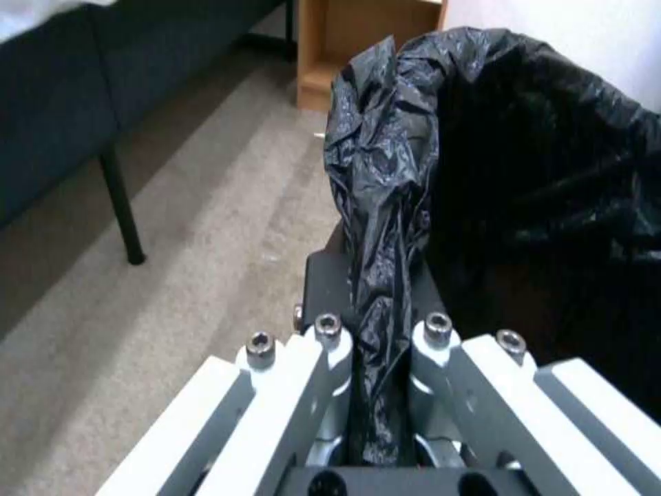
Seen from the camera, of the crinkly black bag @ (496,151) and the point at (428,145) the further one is the crinkly black bag @ (496,151).
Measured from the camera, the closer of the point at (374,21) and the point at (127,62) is the point at (127,62).
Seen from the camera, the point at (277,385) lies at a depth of 78 mm.
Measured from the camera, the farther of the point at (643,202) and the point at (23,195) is the point at (23,195).
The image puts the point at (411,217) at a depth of 107 mm.
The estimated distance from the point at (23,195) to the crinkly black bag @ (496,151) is 497 mm.
